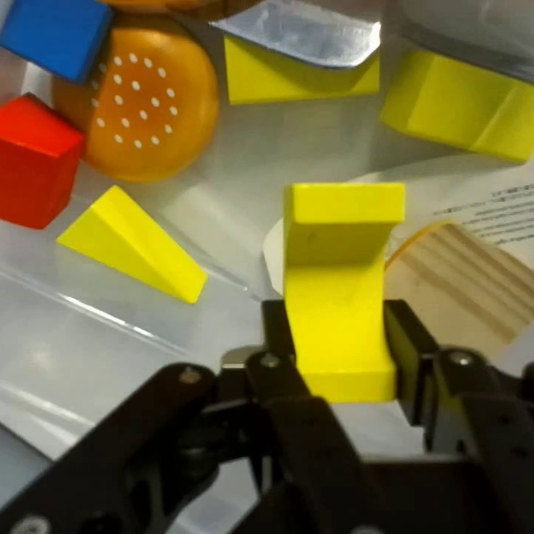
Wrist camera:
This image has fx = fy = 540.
How wide is the yellow block where the fingers would close on it, in cm? 3.1
narrower than 4.8 cm, the yellow wedge? Return a boolean. true
What is the real-world size of the yellow block at its longest, in cm? 6.3
Identify the one closer to the camera: the yellow block or the yellow wedge. yellow block
